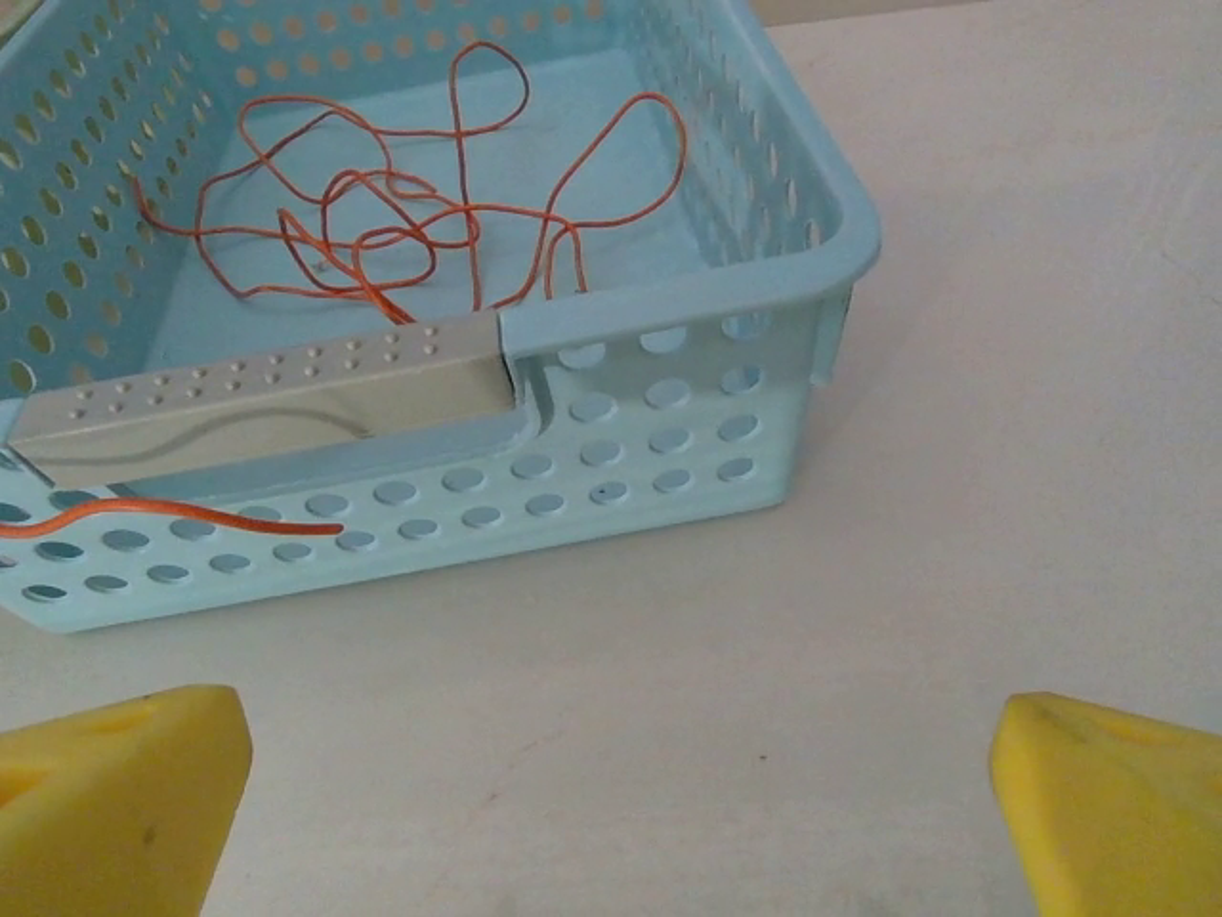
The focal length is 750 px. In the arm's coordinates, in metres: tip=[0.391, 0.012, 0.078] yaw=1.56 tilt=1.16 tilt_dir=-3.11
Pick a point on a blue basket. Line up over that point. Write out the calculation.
Blue basket: at (766, 289)
Spot straight below the gripper: (652, 848)
Gap right in the picture ≈ 0.025 m
Gap up in the picture ≈ 0.060 m
Picture right, in the arm's axes = (cos(yaw), sin(yaw)) = (cos(1.56), sin(1.56)) = (0.011, 1.000)
Picture up, in the arm's axes = (-sin(yaw), cos(yaw)) = (-1.000, 0.011)
Move = gap right * picture right + gap up * picture up = 0.025 * (0.011, 1.000) + 0.060 * (-1.000, 0.011) = (-0.060, 0.026) m
New position = tip + move = (0.391, 0.012) + (-0.060, 0.026) = (0.331, 0.038) m
Distance to move = sqrt((-0.060)^2 + 0.026^2) = 0.065 m
Lined up already (within 0.02 m)? 0.065 >= 0.02, so no
